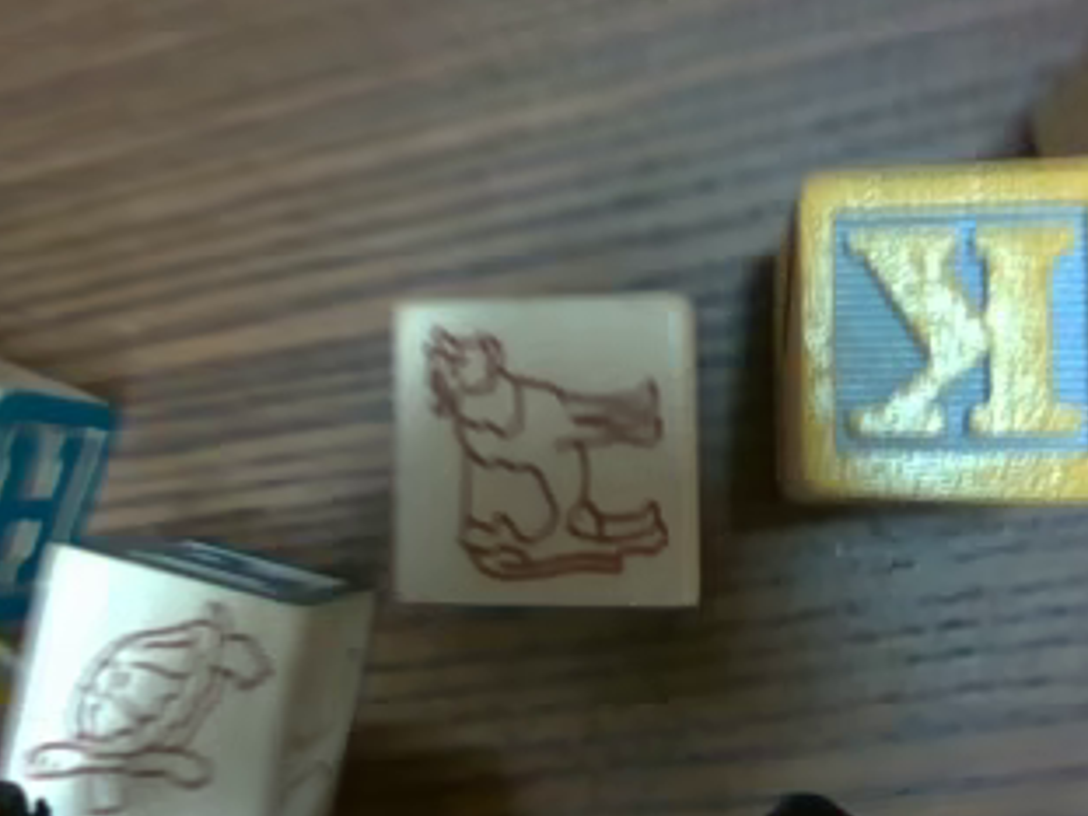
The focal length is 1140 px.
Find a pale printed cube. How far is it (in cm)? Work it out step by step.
Position in the image: (550, 400)
Opposite edges: (547, 299), (547, 604)
Span in the image = 604 − 299 = 305 px
Real span ≈ 3.0 cm
Depth = focal length × real span / span in the image = 1140 × 3.0 / 305 = 11.2 cm
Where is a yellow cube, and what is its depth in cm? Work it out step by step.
Position in the image: (960, 267)
Opposite edges: (957, 169), (965, 498)
Span in the image = √((965 − 957)² + (498 − 169)²) = 329 px
Real span ≈ 3.0 cm
Depth = focal length × real span / span in the image = 1140 × 3.0 / 329 = 10.4 cm
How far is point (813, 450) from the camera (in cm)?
10.6
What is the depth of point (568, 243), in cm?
14.3
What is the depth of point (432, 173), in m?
0.147
